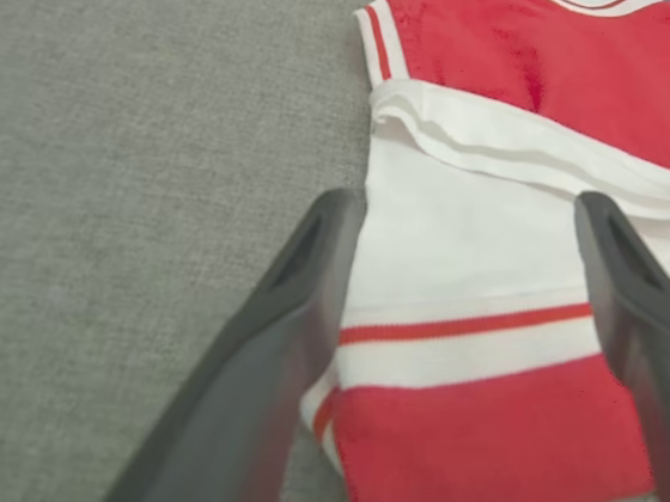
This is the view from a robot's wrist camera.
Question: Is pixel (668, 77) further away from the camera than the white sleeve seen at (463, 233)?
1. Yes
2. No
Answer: 1. Yes

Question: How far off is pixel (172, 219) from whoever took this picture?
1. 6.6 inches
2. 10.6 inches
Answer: 1. 6.6 inches

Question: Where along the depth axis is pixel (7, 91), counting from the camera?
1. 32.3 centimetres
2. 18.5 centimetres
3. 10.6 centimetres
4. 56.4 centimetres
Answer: 2. 18.5 centimetres

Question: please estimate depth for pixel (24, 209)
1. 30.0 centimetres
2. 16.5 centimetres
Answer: 2. 16.5 centimetres

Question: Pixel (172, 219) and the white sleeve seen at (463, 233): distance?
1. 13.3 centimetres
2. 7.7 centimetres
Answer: 2. 7.7 centimetres

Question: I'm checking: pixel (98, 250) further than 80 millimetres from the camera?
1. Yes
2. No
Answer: 1. Yes

